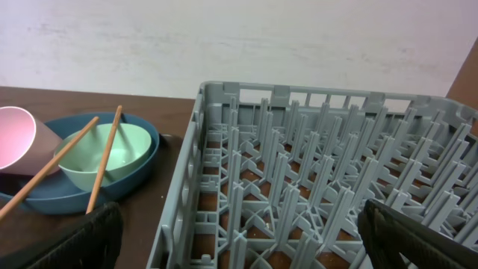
<question>The dark blue bowl located at x=42, y=201 and the mint green bowl located at x=78, y=164, which one is more close to the robot fingers?</question>
<answer>The dark blue bowl</answer>
<question>how far is the wooden chopstick located at x=20, y=195 in front of gripper along the direction its pointing</question>
<answer>0.114 meters</answer>
<question>Compute the lateral displacement of the wooden chopstick located at x=20, y=195 from the center of the fingertips.</question>
<answer>0.211 meters to the left</answer>
